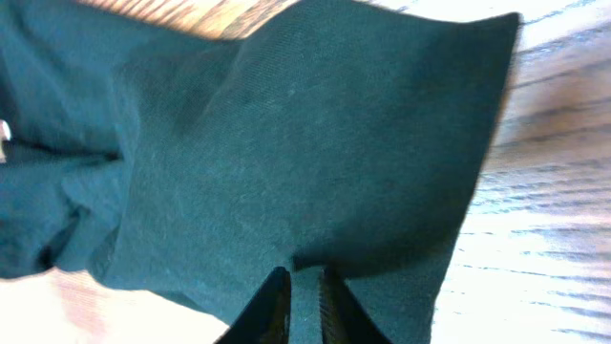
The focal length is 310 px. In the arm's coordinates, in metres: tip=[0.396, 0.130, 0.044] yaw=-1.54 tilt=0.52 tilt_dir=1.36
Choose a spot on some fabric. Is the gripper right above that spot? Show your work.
Fabric: pixel (220, 161)
Spot straight below the gripper: (353, 225)
Offset right in the image ≈ -0.068 m
Offset up in the image ≈ 0.020 m
Image right, in the arm's axes = (cos(yaw), sin(yaw)) = (cos(-1.54), sin(-1.54)) = (0.031, -1.000)
Image up, in the arm's axes = (-sin(yaw), cos(yaw)) = (1.000, 0.031)
Move = offset right × image right + offset up × image up = -0.068 × (0.031, -1.000) + 0.020 × (1.000, 0.031) = (0.018, 0.069) m
New position = tip + move = (0.396, 0.130) + (0.018, 0.069) = (0.414, 0.199) m
Length of the move = √(0.018² + 0.069²) = 0.071 m
Lined up (within 0.02 m)? 0.071 ≥ 0.02, so no
